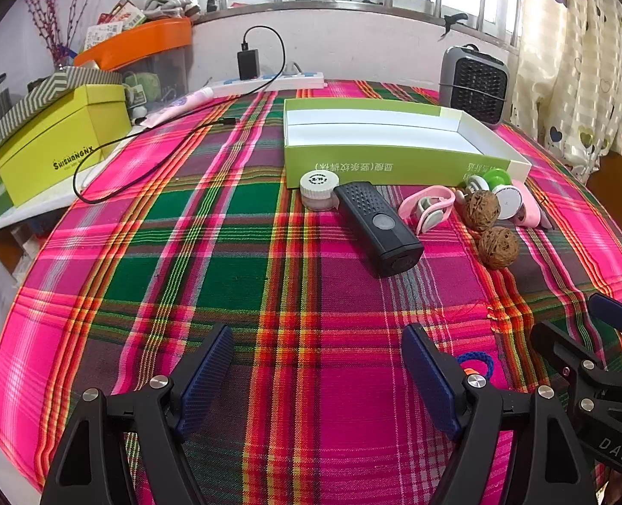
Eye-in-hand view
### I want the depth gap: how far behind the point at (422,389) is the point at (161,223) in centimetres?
9.9 centimetres.

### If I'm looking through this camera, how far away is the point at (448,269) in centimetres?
14.5 centimetres.

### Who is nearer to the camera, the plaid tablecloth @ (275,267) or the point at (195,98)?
The plaid tablecloth @ (275,267).

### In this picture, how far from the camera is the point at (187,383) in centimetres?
6.9 centimetres.

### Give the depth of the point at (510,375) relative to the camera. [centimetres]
9.6 centimetres.

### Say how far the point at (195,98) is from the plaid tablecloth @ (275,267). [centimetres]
41.9 centimetres.

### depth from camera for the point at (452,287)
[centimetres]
13.6 centimetres.

